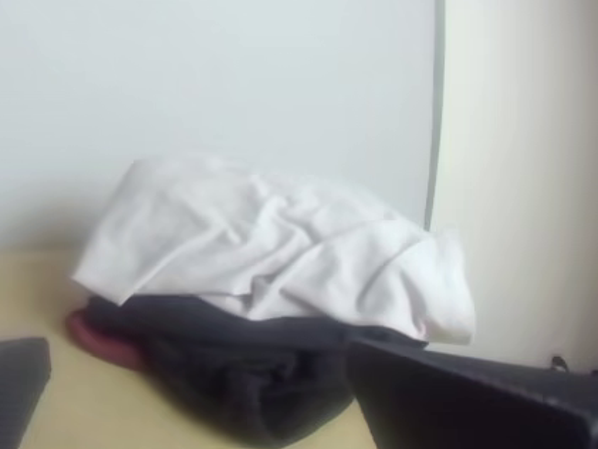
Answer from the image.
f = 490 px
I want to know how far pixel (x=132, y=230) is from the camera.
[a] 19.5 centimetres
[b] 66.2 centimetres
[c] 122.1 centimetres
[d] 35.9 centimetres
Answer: d
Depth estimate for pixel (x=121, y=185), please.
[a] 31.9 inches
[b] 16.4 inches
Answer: b
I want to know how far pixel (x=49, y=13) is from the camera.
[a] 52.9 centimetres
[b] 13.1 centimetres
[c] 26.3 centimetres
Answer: a
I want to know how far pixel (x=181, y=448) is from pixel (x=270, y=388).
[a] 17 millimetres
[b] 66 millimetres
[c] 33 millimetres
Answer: b
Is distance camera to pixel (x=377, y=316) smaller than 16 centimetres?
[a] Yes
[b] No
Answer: b
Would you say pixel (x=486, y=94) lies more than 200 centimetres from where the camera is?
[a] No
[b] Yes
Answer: a
